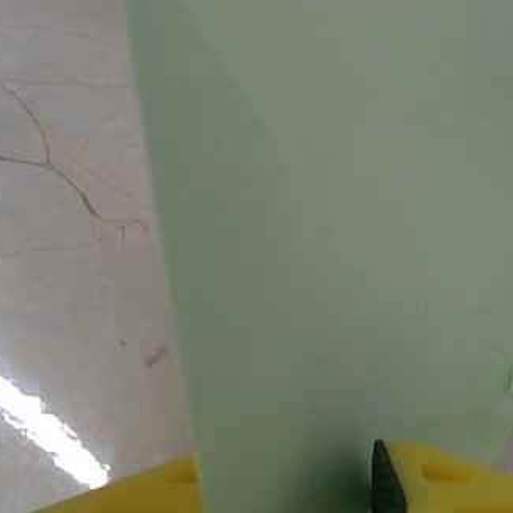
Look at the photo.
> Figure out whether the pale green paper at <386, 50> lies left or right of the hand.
right
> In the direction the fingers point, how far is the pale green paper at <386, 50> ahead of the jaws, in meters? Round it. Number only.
0.04
